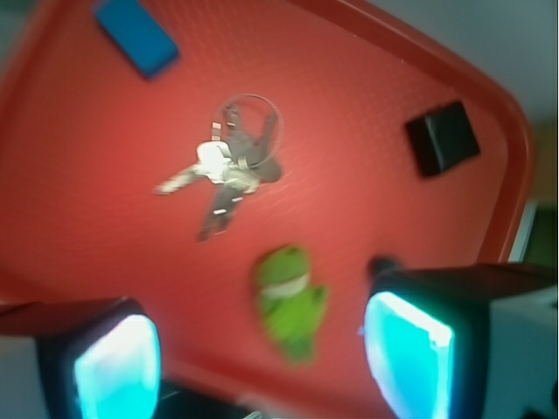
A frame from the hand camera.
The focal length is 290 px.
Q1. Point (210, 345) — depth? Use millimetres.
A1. Estimated at 199 mm.

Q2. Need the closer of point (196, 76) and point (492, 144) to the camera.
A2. The closer one is point (196, 76).

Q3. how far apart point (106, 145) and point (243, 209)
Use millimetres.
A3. That's roughly 99 mm.

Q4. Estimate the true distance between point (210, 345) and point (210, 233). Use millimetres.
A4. It comes to 78 mm.

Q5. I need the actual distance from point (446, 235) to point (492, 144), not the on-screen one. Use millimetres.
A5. Roughly 86 mm in a straight line.

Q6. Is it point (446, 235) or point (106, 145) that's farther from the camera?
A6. Farther: point (446, 235)

